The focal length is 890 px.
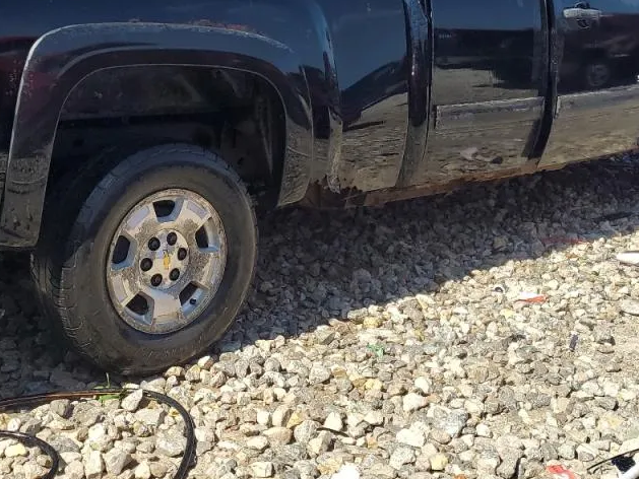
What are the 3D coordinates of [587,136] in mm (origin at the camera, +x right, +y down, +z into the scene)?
(1359, -537, 4709)

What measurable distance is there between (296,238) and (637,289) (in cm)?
165

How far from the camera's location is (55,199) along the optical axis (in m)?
3.05

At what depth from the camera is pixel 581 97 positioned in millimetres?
4544

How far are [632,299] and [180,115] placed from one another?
2.20m

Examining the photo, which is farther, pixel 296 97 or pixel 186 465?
pixel 296 97

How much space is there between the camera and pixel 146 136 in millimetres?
3315

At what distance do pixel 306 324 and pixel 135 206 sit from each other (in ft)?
3.48

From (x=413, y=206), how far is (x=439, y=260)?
0.80 meters

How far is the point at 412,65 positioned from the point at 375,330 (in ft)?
3.64

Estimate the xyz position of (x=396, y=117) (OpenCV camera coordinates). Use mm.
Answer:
(318, -511, 3730)

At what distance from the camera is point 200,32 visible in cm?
303

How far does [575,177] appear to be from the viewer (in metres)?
6.31

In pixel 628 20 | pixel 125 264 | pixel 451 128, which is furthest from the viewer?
pixel 628 20

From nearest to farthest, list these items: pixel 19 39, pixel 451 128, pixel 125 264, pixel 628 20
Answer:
pixel 19 39
pixel 125 264
pixel 451 128
pixel 628 20

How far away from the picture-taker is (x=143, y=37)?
2.89 m

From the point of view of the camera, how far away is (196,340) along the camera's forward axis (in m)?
3.35

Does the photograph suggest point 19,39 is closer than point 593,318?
Yes

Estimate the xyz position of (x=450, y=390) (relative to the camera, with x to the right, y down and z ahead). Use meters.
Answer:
(0.46, 0.53, 3.32)

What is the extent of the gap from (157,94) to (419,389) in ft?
4.67

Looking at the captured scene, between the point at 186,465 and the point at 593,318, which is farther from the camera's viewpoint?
the point at 593,318

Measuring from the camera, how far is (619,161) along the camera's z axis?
685cm

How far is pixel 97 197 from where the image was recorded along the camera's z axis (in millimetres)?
2952
